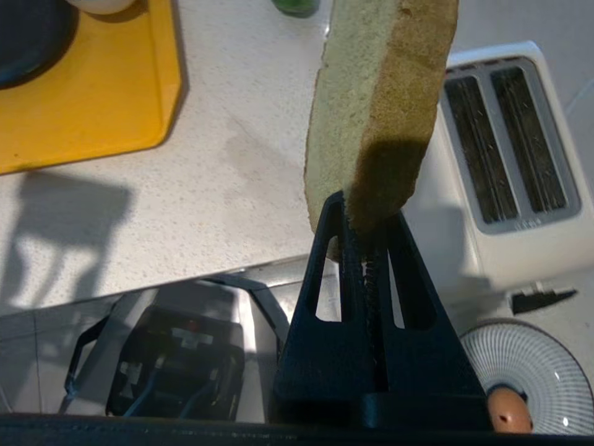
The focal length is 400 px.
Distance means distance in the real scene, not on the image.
**Question:** Can you measure point 524,370 to point 112,136? Tell me briefly.
**Answer:** roughly 53.0 cm

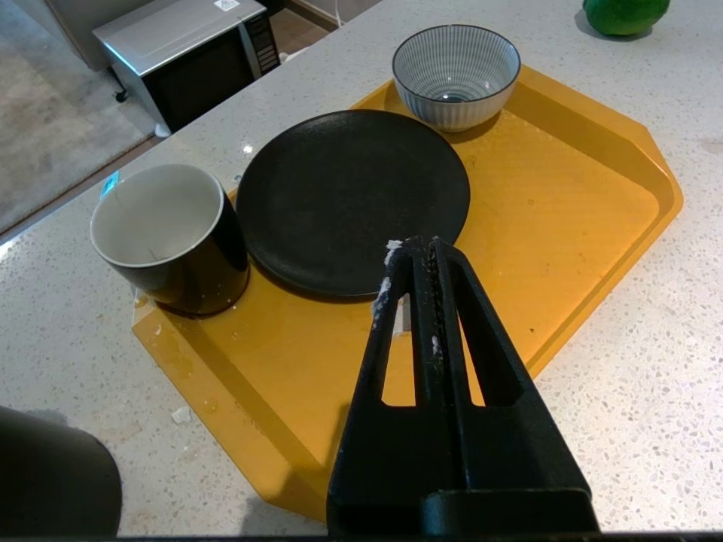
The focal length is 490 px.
**Question:** Can you measure point 201,187 to the yellow tray at 576,196? Tell me briefly.
**Answer:** roughly 31.8 cm

